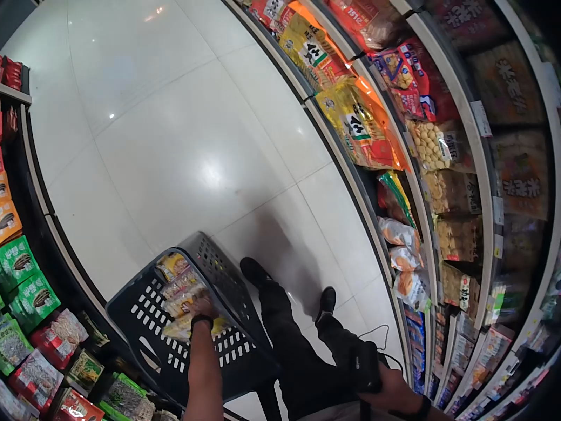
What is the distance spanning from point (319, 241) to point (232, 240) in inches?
17.98

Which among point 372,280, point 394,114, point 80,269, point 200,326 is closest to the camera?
point 200,326

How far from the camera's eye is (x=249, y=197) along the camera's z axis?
1002 millimetres

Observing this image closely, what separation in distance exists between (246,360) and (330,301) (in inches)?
27.81

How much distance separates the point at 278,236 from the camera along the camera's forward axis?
1.064 m

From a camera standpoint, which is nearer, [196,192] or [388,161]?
[388,161]

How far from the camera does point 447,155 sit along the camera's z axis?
0.502 metres

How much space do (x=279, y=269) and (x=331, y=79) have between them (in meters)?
0.925

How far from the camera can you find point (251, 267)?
103.2 centimetres

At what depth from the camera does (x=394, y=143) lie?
2.150ft

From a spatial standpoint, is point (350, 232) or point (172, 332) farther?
point (350, 232)

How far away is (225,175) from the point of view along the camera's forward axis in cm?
96.9

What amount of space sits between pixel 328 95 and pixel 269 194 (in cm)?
53.1

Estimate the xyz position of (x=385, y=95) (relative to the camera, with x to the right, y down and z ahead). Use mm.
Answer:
(368, -391, 601)

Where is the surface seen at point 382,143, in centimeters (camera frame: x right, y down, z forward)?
(38.1, -24.5, 71.0)

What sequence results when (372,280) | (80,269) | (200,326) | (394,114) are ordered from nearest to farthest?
(200,326) → (394,114) → (80,269) → (372,280)

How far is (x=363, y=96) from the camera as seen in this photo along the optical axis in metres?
0.621

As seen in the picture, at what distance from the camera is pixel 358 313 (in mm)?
1317

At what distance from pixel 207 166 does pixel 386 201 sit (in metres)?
0.898

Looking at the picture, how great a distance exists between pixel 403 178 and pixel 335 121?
376mm

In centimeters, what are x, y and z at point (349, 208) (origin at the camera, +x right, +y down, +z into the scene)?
(38.1, -1.1, 114.7)

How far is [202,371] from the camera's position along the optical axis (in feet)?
1.010
